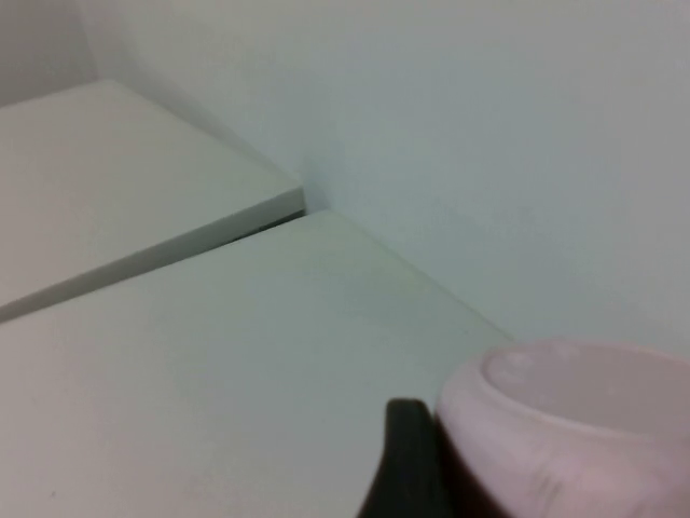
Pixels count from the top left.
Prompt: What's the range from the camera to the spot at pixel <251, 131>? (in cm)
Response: The camera sees the spot at pixel <251, 131> at a depth of 84.0 cm.

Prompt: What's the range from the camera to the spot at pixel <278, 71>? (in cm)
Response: The camera sees the spot at pixel <278, 71> at a depth of 71.6 cm.

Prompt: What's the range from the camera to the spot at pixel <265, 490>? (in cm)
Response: The camera sees the spot at pixel <265, 490> at a depth of 45.6 cm.

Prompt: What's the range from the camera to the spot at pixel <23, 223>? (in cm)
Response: The camera sees the spot at pixel <23, 223> at a depth of 78.5 cm.

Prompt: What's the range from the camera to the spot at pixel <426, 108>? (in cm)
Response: The camera sees the spot at pixel <426, 108> at a depth of 53.7 cm.

